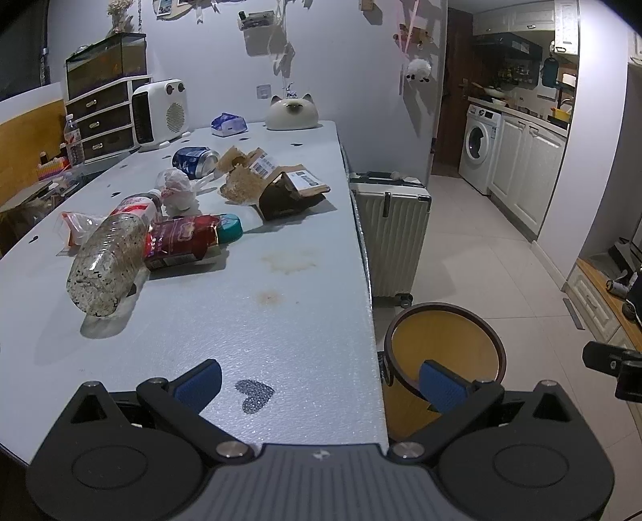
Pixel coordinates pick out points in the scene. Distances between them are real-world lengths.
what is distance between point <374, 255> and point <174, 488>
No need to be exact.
1148 millimeters
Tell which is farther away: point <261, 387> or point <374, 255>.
Point <374, 255>
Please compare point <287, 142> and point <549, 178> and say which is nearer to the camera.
Point <287, 142>
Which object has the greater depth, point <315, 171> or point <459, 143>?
Point <459, 143>
